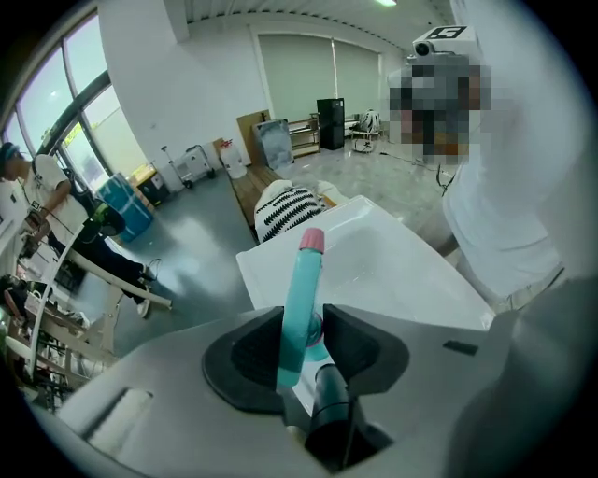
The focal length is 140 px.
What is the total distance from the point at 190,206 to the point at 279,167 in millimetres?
1652

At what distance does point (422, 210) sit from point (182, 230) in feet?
9.095

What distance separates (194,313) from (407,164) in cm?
369.9

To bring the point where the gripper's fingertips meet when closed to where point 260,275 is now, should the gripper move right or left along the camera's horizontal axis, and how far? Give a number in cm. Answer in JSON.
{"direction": "left", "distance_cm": 9.2}

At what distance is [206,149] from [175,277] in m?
2.265

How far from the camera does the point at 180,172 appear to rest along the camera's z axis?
5.562ft

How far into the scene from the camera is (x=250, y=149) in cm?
239.1

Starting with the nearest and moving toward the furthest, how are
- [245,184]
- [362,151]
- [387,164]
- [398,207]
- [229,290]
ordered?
[229,290], [398,207], [245,184], [387,164], [362,151]

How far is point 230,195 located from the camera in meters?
1.545

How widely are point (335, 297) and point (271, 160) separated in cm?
257.7

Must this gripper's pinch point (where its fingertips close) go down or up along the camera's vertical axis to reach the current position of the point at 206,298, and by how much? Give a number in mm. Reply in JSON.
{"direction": "down", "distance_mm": 334}

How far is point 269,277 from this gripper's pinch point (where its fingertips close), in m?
0.184

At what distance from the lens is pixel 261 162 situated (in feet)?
8.248

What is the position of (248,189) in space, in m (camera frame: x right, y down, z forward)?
(-0.677, -0.623, 1.694)

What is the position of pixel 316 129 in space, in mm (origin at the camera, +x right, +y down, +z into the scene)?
(332, -2362, 2627)

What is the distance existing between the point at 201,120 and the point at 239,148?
0.847 m

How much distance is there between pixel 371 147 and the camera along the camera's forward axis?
2411 mm

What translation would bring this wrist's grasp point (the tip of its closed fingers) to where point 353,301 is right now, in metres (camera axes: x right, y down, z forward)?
(0.088, 0.063, 0.126)

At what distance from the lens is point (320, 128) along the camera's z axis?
2.698 metres

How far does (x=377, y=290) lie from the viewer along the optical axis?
0.238 metres

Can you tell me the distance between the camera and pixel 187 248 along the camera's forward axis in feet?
3.484

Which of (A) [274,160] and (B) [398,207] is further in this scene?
(A) [274,160]

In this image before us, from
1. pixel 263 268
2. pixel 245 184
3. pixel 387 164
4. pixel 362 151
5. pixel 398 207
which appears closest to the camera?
pixel 263 268

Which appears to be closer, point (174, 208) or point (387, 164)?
point (174, 208)

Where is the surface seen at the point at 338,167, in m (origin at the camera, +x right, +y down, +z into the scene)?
(0.644, -1.200, 2.231)

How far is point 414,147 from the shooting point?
255.5 centimetres

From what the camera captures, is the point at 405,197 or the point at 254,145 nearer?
the point at 405,197
